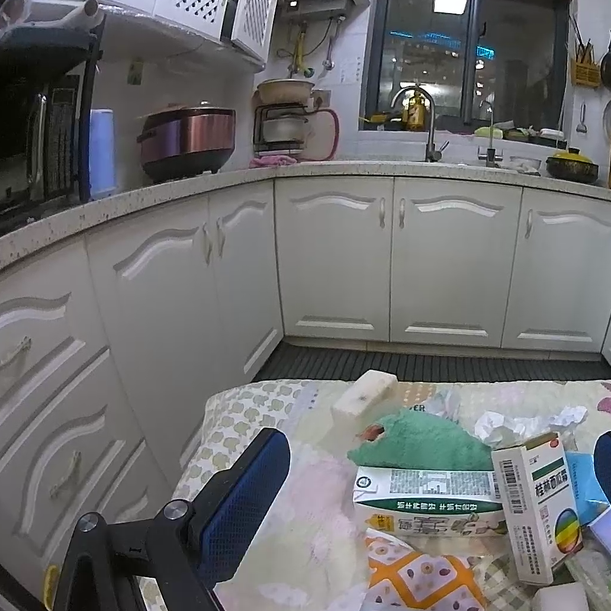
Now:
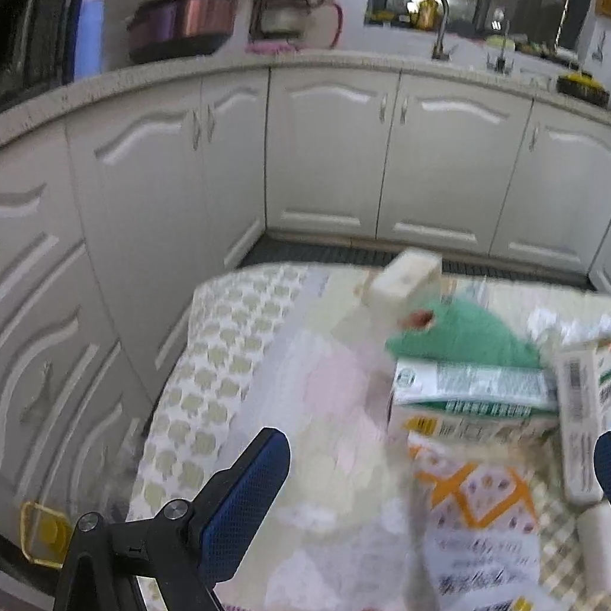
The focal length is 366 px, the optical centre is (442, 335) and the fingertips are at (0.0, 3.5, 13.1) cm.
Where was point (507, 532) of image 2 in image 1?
out of view
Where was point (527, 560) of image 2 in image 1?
out of view
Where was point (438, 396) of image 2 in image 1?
[389, 497]
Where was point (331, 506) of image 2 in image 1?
[305, 586]
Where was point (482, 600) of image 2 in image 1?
out of view
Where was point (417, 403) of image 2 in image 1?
[371, 504]
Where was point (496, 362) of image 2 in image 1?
[448, 465]
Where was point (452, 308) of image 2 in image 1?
[400, 421]
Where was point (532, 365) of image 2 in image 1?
[485, 464]
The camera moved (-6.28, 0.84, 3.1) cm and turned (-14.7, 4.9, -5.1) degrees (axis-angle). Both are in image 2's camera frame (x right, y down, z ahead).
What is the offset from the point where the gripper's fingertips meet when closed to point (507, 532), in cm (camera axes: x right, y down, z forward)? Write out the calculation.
In image 1: out of view, so can't triangulate
Depth by eye ≈ 18.2 cm
Right of the camera ≈ 3.7 cm
Down from the camera ≈ 11.1 cm
Offset = (right, down, depth) - fingertips = (3.7, 11.1, 18.2) - (0.0, 3.5, 13.1) = (3.7, 7.6, 5.1) cm
Between the fingers? no
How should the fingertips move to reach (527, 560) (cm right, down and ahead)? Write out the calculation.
In image 1: out of view, so can't triangulate
Depth by eye ≈ 17.4 cm
Right of the camera ≈ 4.8 cm
Down from the camera ≈ 12.7 cm
Offset = (right, down, depth) - fingertips = (4.8, 12.7, 17.4) - (0.0, 3.5, 13.1) = (4.8, 9.2, 4.3) cm
Between the fingers? no
